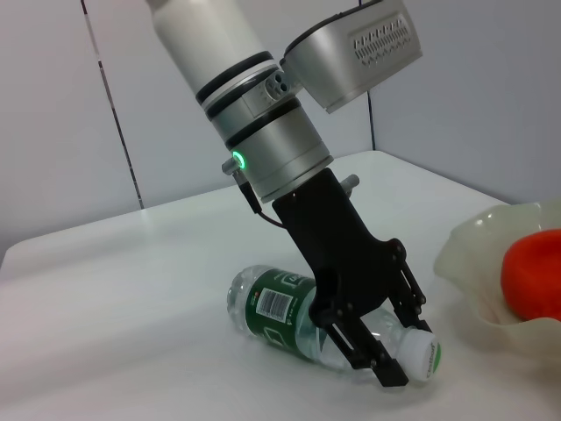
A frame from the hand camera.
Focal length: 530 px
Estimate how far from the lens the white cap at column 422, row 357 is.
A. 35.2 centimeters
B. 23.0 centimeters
A
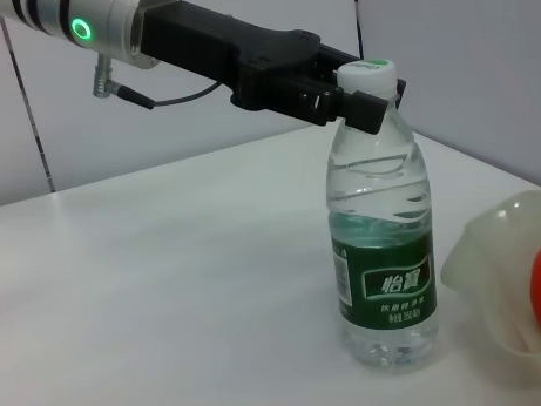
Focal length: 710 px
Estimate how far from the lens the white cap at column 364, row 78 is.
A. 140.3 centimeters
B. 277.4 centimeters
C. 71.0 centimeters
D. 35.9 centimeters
D
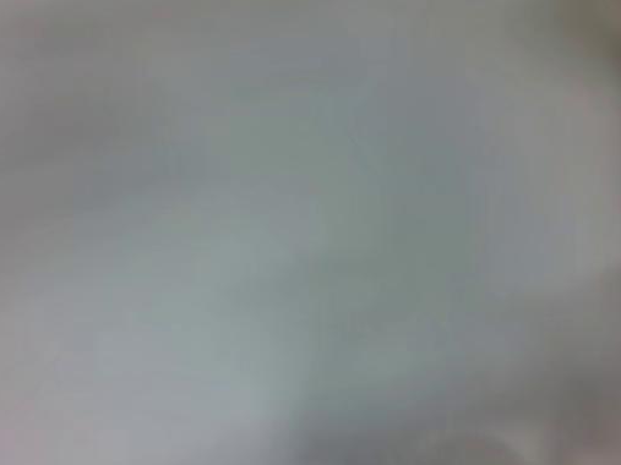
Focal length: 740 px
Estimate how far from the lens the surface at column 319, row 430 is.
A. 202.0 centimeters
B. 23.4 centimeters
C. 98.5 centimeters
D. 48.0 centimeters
B
